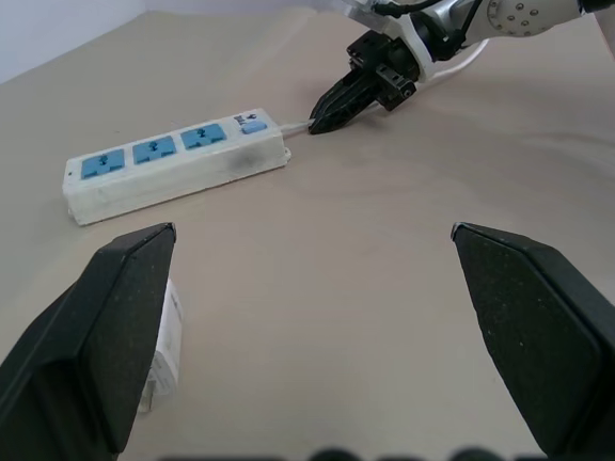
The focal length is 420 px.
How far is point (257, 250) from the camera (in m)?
0.274
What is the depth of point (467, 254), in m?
0.096
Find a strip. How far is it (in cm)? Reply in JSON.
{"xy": [175, 159], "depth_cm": 32.2}
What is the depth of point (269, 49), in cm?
57.0
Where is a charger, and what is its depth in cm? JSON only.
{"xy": [164, 346], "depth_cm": 20.3}
